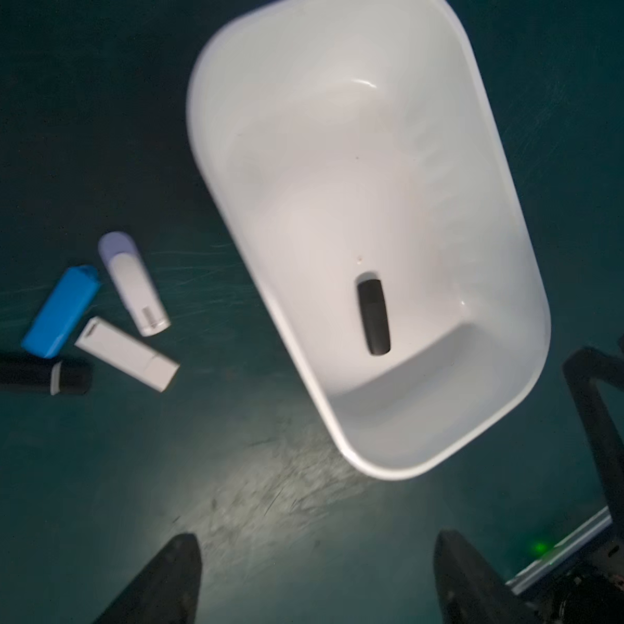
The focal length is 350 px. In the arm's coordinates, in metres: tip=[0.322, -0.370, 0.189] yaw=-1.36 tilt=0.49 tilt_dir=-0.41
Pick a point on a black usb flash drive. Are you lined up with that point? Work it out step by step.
Black usb flash drive: at (374, 315)
Where the gripper would land: (256, 382)
Offset right in the image ≈ 0.086 m
Offset up in the image ≈ 0.042 m
Image right, in the arm's axes = (cos(yaw), sin(yaw)) = (cos(-1.36), sin(-1.36)) = (0.209, -0.978)
Image up, in the arm's axes = (-sin(yaw), cos(yaw)) = (0.978, 0.209)
Move = offset right · image right + offset up · image up = 0.086 · (0.209, -0.978) + 0.042 · (0.978, 0.209) = (0.059, -0.075) m
Target = tip + move = (0.322, -0.370) + (0.059, -0.075) = (0.381, -0.445) m
Distance to move = √(0.059² + (-0.075)²) = 0.095 m
Lined up (within 0.02 m)? 0.095 ≥ 0.02, so no
